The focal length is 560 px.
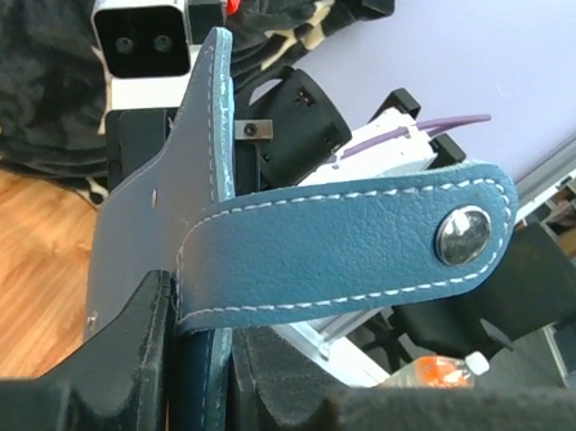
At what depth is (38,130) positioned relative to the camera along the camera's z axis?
2.231ft

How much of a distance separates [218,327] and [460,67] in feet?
2.55

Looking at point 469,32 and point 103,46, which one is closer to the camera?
point 103,46

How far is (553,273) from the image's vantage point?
8.598 ft

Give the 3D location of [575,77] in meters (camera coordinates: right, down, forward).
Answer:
(0.369, -0.180, 0.785)

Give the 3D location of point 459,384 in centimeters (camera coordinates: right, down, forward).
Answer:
(25.8, 25.9, 89.9)

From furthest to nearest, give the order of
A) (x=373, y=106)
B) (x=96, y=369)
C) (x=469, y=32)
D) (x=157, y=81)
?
(x=373, y=106) > (x=469, y=32) > (x=157, y=81) > (x=96, y=369)

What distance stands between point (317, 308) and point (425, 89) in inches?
30.51

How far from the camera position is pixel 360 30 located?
2.588 ft

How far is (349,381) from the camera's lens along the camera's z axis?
0.99m

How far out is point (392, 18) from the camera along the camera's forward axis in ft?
2.55

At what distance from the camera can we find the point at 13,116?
2.195 feet

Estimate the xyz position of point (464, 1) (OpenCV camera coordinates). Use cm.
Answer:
(22.4, -27.7, 75.9)

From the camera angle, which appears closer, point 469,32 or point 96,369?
point 96,369

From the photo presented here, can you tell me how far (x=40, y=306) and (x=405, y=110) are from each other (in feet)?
1.50

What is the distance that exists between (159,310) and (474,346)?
2.53 m

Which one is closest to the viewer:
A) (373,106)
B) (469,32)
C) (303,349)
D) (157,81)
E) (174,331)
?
(174,331)

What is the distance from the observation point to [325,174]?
1.498 feet

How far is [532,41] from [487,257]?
774 mm

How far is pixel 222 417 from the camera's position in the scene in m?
0.10

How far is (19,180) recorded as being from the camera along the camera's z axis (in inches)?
28.72

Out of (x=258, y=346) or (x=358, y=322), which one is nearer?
(x=258, y=346)
